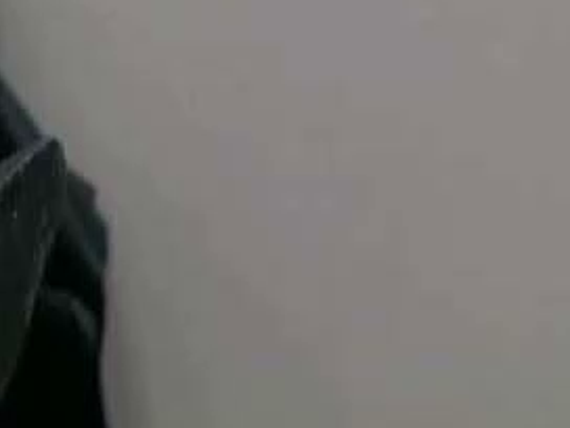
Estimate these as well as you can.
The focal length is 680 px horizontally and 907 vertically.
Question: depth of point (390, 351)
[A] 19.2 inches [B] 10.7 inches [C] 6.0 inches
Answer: A

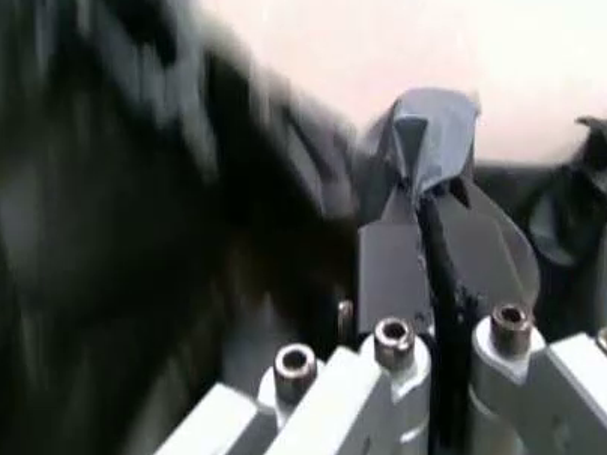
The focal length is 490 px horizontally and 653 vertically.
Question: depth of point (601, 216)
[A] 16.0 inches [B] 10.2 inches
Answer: A

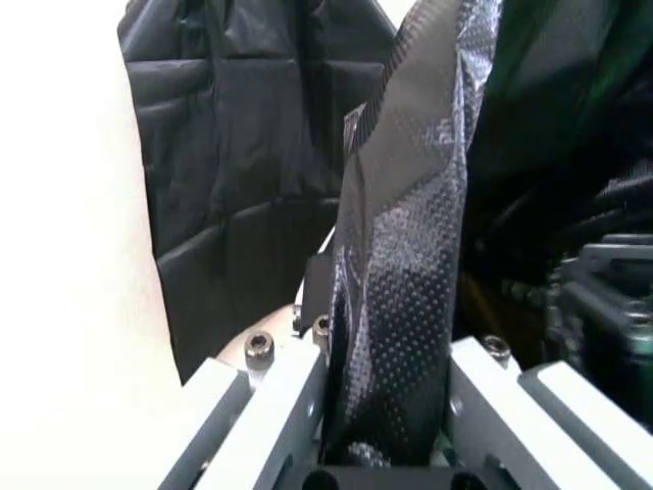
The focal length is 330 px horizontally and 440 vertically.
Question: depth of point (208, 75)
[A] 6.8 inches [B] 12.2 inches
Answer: B

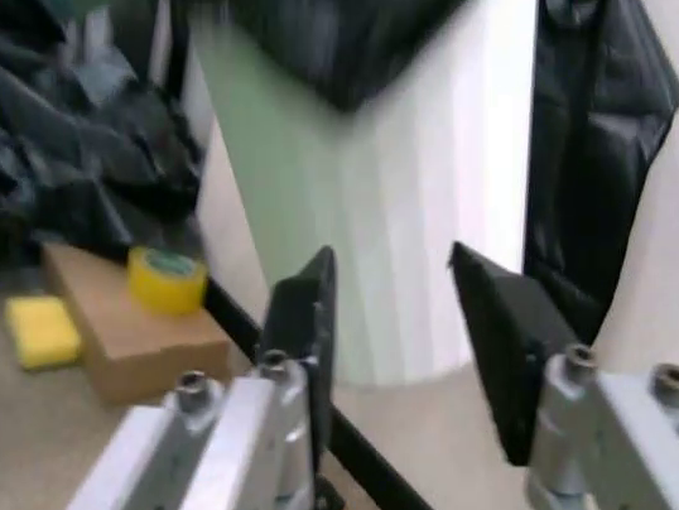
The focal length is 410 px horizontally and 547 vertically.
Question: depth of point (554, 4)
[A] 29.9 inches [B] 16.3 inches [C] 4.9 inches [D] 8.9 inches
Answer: B

